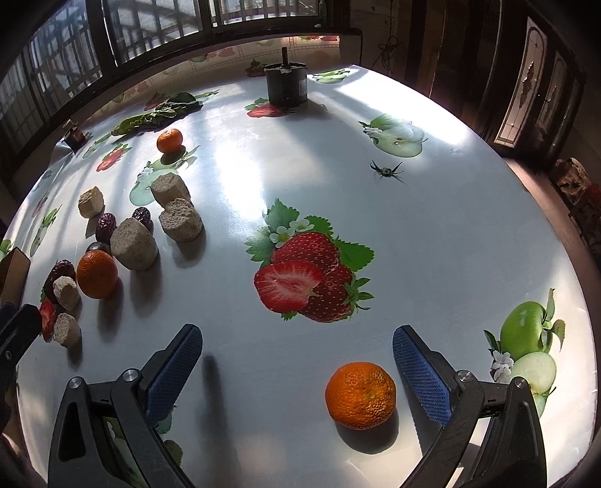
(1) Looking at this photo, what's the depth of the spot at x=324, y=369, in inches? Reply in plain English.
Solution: Relative to the camera, the spot at x=324, y=369 sits at a depth of 4.1 inches.
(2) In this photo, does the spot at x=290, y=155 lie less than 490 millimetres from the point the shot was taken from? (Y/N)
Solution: Y
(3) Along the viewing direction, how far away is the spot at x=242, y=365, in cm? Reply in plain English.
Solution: The spot at x=242, y=365 lies at roughly 10.8 centimetres from the camera.
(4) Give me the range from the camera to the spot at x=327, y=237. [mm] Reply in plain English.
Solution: The estimated depth of the spot at x=327, y=237 from the camera is 146 millimetres.
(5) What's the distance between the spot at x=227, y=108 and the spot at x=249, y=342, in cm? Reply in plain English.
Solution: Measured in 3D, the distance from the spot at x=227, y=108 to the spot at x=249, y=342 is 32.6 centimetres.
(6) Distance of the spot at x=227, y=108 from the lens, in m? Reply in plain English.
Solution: The spot at x=227, y=108 is at a depth of 0.281 metres.
